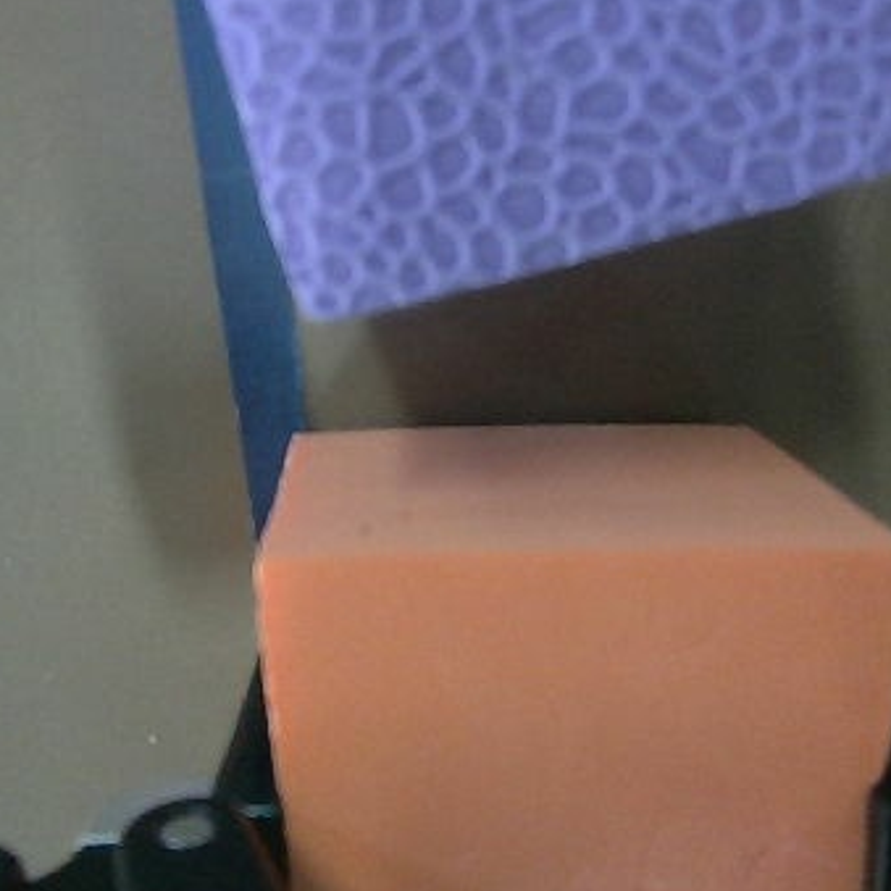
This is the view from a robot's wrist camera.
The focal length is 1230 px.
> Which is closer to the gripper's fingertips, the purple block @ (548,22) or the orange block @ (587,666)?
The orange block sits closer.
